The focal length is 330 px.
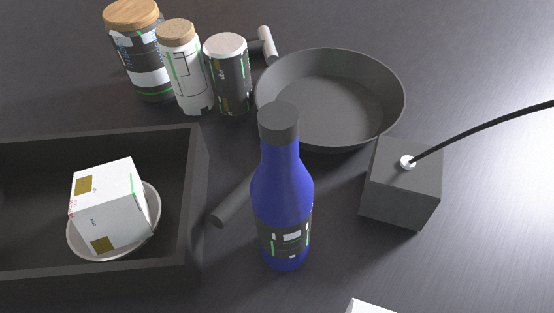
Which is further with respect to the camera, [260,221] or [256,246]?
[256,246]

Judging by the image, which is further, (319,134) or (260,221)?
(319,134)

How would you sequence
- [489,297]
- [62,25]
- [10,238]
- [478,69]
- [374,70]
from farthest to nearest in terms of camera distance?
[62,25]
[478,69]
[374,70]
[10,238]
[489,297]

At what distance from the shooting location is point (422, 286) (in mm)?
379

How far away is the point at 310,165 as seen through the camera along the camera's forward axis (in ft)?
1.62

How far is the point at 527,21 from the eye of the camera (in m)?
0.71

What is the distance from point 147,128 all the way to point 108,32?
0.17 m

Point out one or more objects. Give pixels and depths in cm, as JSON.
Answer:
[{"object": "jar", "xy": [185, 65], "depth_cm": 48.5}, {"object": "pan", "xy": [326, 105], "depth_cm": 56.7}, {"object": "can", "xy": [229, 72], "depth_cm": 49.2}, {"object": "bottle", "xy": [281, 189], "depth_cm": 27.3}]

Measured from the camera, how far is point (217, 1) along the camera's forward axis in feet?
2.71

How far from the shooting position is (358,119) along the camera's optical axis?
0.54 meters

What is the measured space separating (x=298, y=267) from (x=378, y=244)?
10.4 centimetres

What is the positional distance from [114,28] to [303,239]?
1.341 feet

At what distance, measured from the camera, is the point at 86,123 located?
569 mm

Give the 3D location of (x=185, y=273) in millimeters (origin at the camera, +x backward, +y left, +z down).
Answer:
(-348, 96, 124)

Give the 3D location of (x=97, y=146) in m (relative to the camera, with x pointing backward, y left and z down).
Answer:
(-0.463, 0.251, -0.014)

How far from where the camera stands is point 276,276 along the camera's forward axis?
1.289 feet

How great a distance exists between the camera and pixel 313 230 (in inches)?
16.84

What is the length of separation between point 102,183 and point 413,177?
0.35 meters
